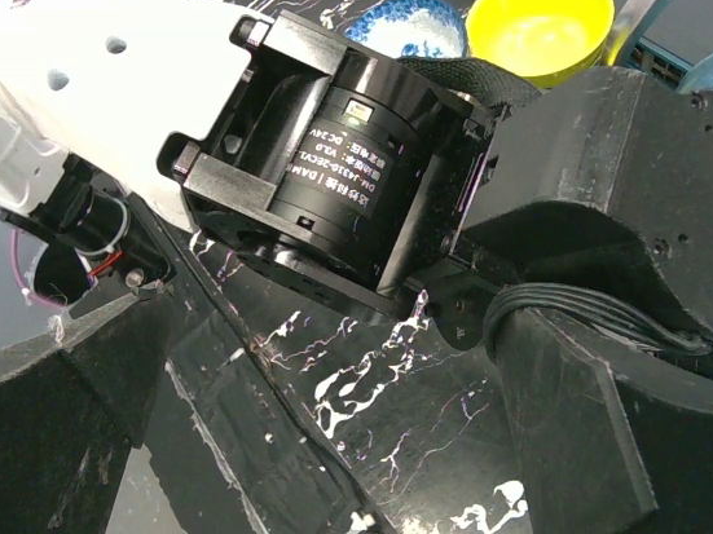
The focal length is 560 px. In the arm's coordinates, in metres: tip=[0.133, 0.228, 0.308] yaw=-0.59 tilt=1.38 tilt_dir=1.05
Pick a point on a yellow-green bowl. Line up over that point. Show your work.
Yellow-green bowl: pixel (537, 23)
Going straight down, the gripper lands at: (482, 441)
Gap right in the picture ≈ 0.095 m
Gap up in the picture ≈ 0.329 m
Picture right, in the arm's axes = (cos(yaw), sin(yaw)) = (cos(-0.59), sin(-0.59)) = (0.831, -0.556)
Picture up, in the arm's axes = (-sin(yaw), cos(yaw)) = (0.556, 0.831)
Move = gap right * picture right + gap up * picture up = 0.095 * (0.831, -0.556) + 0.329 * (0.556, 0.831) = (0.262, 0.221) m
Goal = tip + move = (0.133, 0.228) + (0.262, 0.221) = (0.395, 0.449) m
Distance to move = sqrt(0.262^2 + 0.221^2) = 0.343 m
Already lined up (within 0.02 m)? 0.343 >= 0.02, so no
